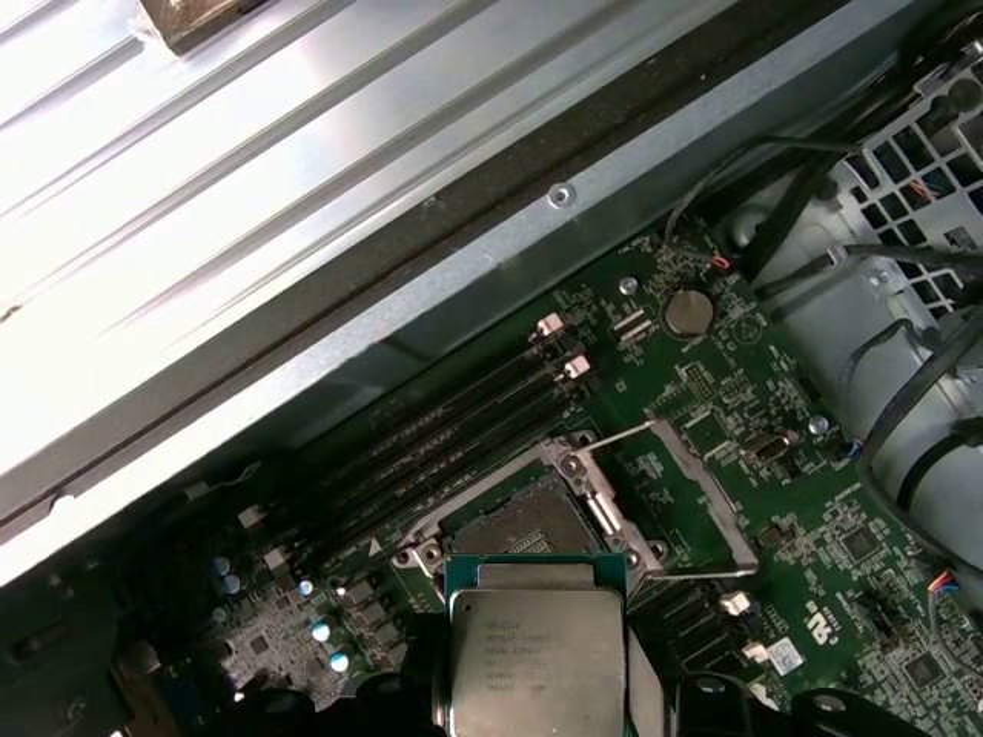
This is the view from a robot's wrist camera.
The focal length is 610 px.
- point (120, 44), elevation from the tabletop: 0 millimetres
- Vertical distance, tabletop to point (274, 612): 16 millimetres
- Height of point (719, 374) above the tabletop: 17 millimetres
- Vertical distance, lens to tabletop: 283 millimetres
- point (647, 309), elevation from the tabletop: 17 millimetres
